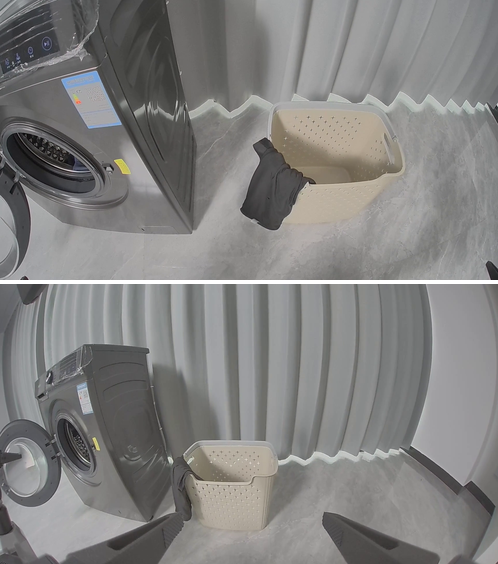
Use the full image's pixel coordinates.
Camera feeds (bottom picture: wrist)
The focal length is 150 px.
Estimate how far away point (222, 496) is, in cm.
54.1
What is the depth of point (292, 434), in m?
1.08
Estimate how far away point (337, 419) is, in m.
1.01
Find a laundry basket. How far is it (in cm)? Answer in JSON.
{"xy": [231, 500], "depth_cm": 54.9}
